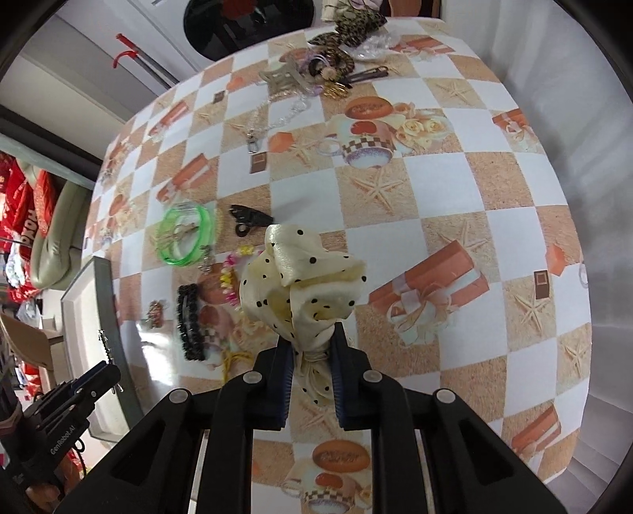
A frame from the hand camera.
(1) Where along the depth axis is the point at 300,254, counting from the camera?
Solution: 3.5 inches.
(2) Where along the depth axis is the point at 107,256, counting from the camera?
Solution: 12.2 inches.
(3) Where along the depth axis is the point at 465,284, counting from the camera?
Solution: 6.8 inches.
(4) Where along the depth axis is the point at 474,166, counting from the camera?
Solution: 7.1 inches.
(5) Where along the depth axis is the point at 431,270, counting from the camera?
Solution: 7.2 inches.
